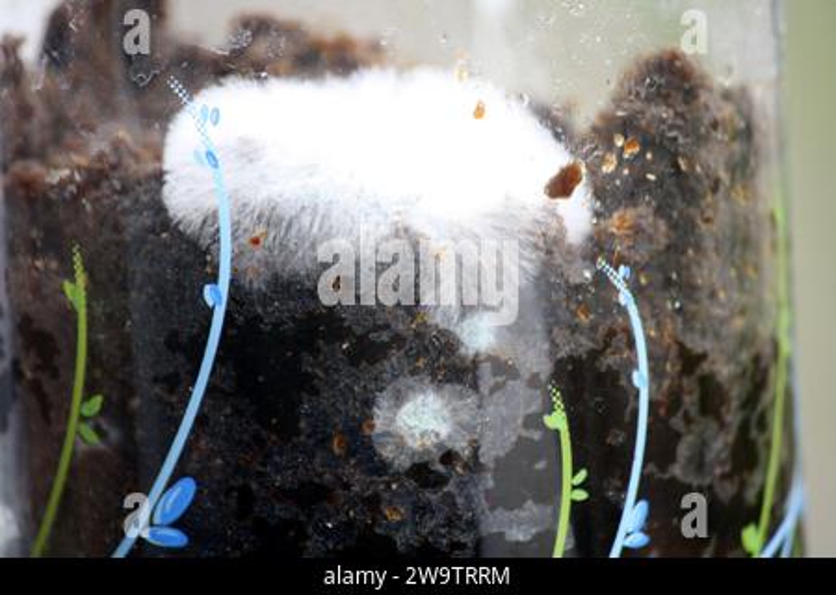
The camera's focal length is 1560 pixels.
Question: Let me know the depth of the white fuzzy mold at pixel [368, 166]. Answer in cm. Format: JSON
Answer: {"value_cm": 13.2}

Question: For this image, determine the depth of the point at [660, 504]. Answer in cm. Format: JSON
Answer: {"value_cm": 14.4}

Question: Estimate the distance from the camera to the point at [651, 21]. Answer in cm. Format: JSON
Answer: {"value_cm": 14.2}

